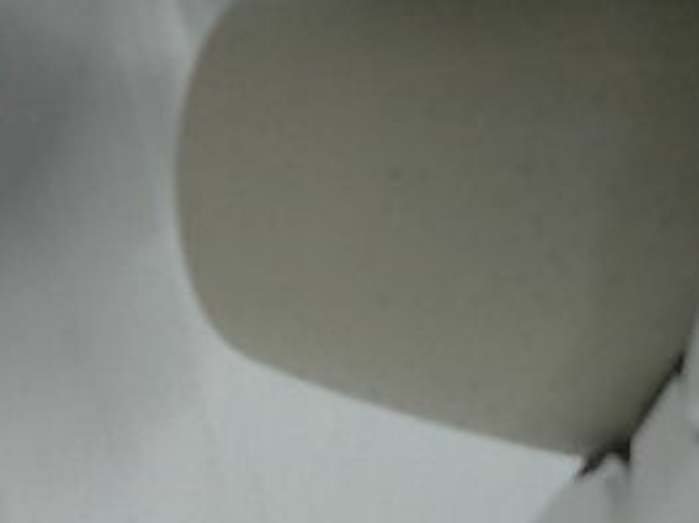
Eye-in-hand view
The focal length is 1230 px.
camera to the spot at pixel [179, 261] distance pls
The camera is 255 mm from the spot at pixel [179, 261].
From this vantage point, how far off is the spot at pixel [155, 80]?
The camera is 244 mm from the spot at pixel [155, 80].
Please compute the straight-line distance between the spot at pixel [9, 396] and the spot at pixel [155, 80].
Approximately 67 mm.
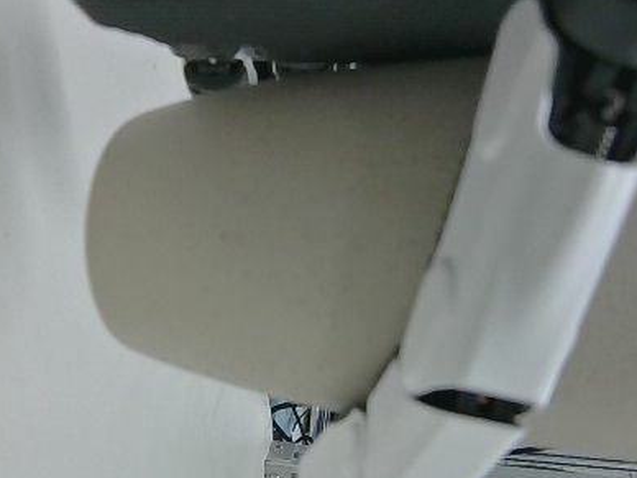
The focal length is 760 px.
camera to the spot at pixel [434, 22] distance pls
The camera is 98 mm from the spot at pixel [434, 22].
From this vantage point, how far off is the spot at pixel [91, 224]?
The camera is 134 mm from the spot at pixel [91, 224].
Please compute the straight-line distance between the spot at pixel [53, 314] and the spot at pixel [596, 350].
Approximately 261 mm.
